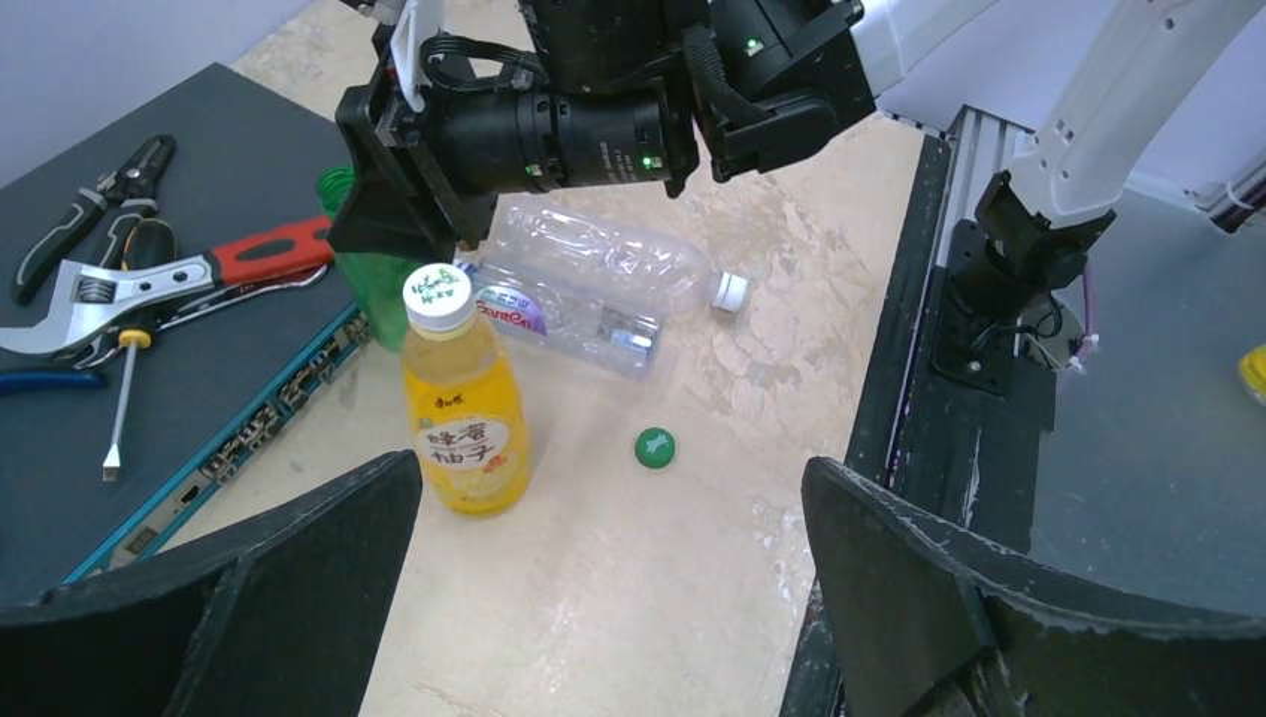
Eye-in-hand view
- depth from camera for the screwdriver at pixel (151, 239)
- about 45.4 centimetres
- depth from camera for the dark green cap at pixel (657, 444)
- about 48.4 centimetres
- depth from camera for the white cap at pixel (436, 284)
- about 28.5 centimetres
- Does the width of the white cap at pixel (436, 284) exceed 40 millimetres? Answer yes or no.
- no
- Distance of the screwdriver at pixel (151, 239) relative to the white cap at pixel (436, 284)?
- about 31.3 centimetres
